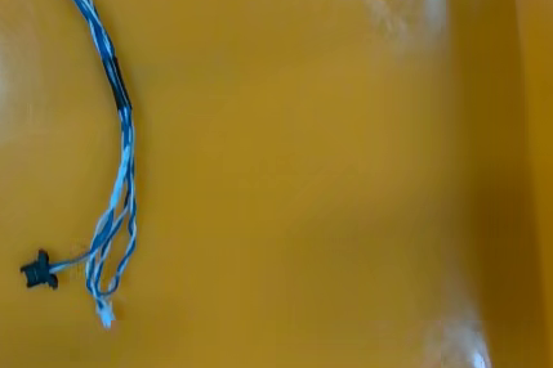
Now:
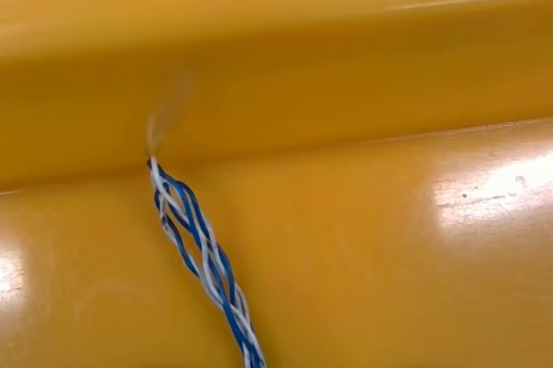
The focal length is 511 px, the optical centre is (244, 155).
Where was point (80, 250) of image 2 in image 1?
out of view
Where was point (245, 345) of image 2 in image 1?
[90, 19]
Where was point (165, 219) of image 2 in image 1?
out of view
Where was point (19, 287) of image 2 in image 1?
out of view
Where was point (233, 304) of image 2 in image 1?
out of view
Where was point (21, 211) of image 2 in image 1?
out of view
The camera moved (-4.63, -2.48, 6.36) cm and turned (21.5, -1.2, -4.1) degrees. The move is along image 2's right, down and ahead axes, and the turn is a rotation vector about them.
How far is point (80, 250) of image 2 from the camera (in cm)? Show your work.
In image 1: out of view, so can't triangulate
Depth by eye: about 11.6 cm
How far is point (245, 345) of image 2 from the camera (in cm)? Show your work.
In image 1: (90, 19)
Lens distortion: small
Corrected for the turn = (90, 19) rotated by (-21.5, 1.2, 4.1) degrees = (109, 204)
Parallax in y = 204 - 345 = -141 px
Pixels from centre = 204 - 155 = 49 px
Depth = (focal length * move down - pixels from centre * move ahead) / parallax = (511 * (-2.48) - 49 * 6.36) / (-141) = (-1267.28 - 311.64) / (-141) = -1578.92 / (-141) = 11.2 cm
